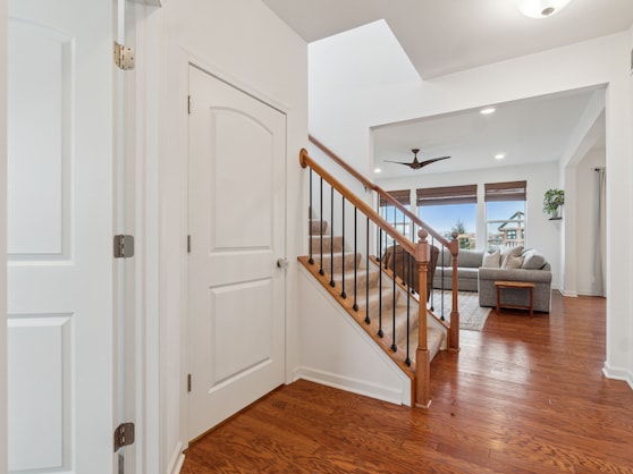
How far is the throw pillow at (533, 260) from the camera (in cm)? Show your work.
Edge pixels: (522, 261), (546, 261)
Real size ≈ 33.5 cm
Apparent size = 546 - 522 = 24 px
Focal length ≈ 310 px
Distance = focal length · real size / apparent size = 310 · 33.5 / 24 = 432.7 cm
